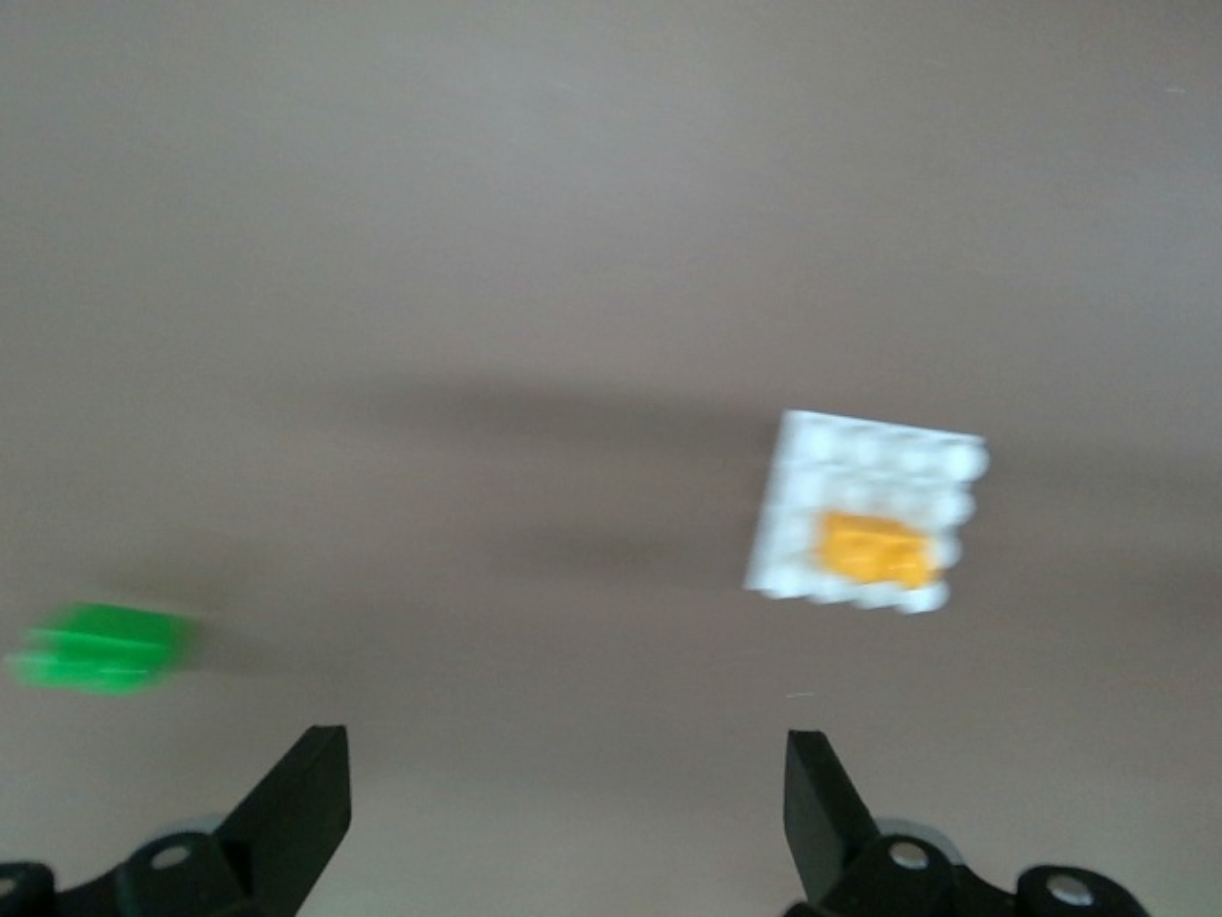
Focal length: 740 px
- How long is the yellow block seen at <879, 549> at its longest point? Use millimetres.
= 86
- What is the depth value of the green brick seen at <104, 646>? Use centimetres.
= 45.0
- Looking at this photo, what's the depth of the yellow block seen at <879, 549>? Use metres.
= 0.511
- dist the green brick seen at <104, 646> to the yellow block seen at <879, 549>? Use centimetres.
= 50.3
